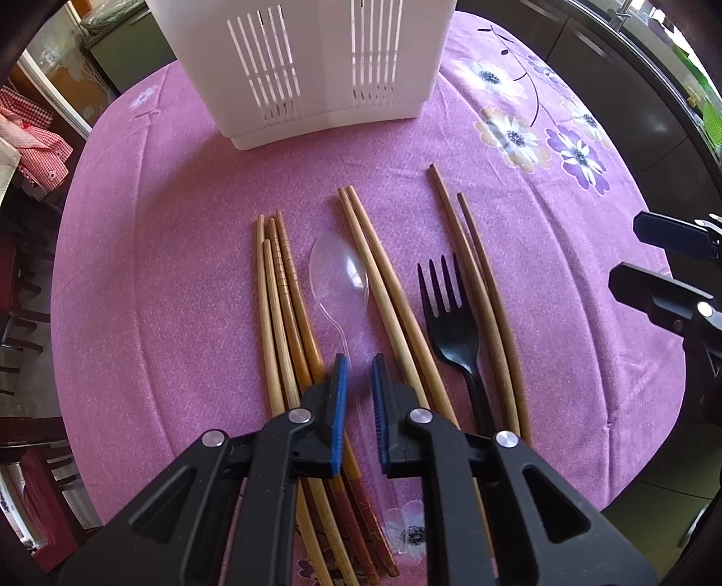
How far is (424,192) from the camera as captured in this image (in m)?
0.15

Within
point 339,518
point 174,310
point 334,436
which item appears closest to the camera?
point 334,436

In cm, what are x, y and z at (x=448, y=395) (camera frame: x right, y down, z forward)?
(4.5, 4.9, 12.6)

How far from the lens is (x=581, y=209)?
0.15 m

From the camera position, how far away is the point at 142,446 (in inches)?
4.64

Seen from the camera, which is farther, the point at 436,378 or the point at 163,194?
the point at 163,194

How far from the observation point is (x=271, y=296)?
0.13 meters

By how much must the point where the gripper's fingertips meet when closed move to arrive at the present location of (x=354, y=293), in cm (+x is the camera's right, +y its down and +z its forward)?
(-0.1, -3.6, 0.5)

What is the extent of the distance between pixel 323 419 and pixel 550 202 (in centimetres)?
18.6

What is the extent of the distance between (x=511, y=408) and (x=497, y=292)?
61 millimetres

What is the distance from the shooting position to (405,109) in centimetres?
14.9

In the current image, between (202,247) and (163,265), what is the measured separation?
0.03 meters

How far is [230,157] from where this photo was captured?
15.6cm

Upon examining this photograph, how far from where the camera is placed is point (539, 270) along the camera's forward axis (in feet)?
0.45

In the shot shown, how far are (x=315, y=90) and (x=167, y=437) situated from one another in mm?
216

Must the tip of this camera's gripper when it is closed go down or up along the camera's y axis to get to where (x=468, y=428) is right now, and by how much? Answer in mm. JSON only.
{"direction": "down", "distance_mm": 33}

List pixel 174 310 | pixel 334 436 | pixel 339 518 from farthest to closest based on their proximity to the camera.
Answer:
pixel 174 310 → pixel 339 518 → pixel 334 436

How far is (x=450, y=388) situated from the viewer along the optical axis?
0.416 ft

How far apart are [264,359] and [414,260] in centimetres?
9.1

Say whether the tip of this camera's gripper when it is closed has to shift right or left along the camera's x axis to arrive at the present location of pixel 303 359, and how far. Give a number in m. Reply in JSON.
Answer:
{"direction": "left", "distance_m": 0.026}

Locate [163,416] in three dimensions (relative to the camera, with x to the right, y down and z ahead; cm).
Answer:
(-11.5, 7.2, 12.3)

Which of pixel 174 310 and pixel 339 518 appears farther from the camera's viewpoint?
pixel 174 310

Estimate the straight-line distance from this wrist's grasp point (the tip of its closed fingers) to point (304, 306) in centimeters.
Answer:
3.9

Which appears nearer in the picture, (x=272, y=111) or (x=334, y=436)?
(x=334, y=436)

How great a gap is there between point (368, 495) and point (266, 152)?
209 millimetres

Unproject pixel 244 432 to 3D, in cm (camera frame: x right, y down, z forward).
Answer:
(-5.9, 7.1, 12.3)

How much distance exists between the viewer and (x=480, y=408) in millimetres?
122
